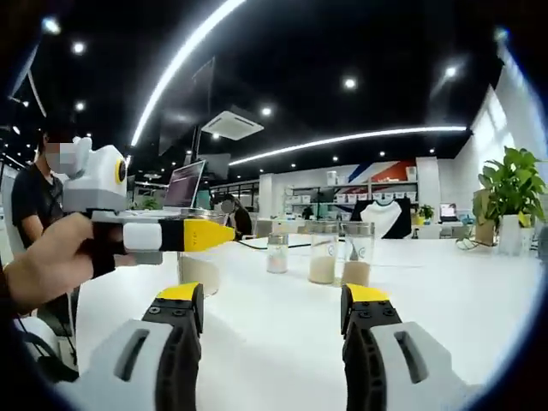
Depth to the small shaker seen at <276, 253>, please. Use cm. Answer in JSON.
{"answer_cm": 38.5}
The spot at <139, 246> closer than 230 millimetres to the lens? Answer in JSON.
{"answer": true}
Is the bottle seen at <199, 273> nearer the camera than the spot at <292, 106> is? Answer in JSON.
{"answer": true}
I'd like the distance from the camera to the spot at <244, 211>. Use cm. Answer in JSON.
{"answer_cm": 247.0}
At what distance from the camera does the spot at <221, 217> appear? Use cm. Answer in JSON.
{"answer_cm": 17.3}
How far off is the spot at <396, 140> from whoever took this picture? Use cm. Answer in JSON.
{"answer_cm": 372.7}
